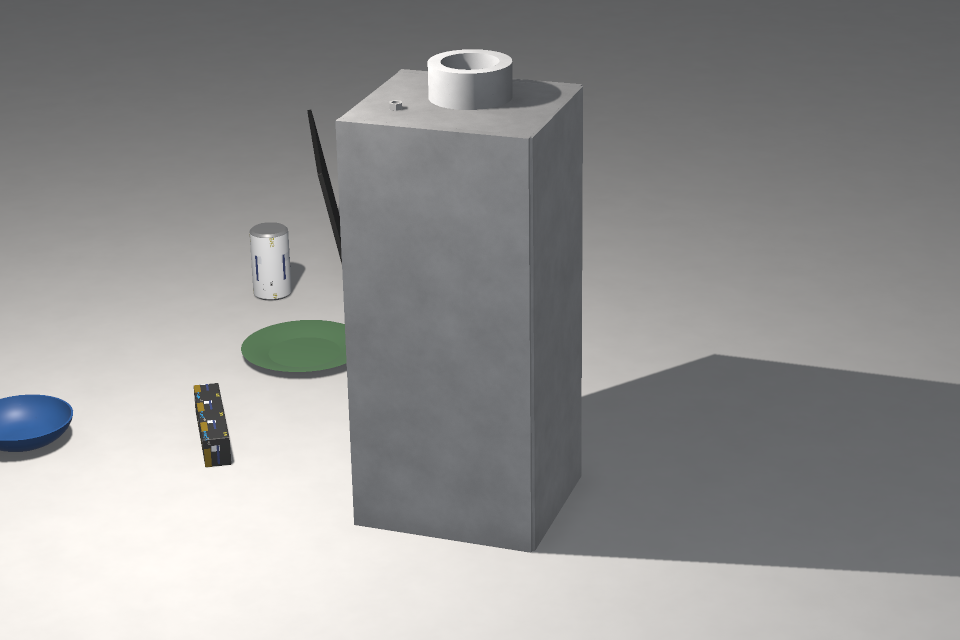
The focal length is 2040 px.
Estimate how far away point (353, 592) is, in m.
2.631
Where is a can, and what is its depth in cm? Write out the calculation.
Position in the image: (270, 261)
Edges: (268, 222), (273, 300)
Apparent span = √((273 - 268)² + (300 - 222)²) = 78 px
Physical span ≈ 13.4 cm
Distance = focal length × physical span / apparent span = 2040 × 13.4 / 78 = 350.5 cm
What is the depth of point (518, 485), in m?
2.682
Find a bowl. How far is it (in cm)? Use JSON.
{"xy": [32, 421], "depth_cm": 308.3}
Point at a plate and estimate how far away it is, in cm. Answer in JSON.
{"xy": [297, 346], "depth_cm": 332.9}
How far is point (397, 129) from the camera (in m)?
2.537
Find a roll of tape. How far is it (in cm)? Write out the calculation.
Position in the image: (470, 79)
Edges: (428, 79), (511, 79)
Apparent span = 511 - 428 = 83 px
Physical span ≈ 10.6 cm
Distance = focal length × physical span / apparent span = 2040 × 10.6 / 83 = 260.5 cm
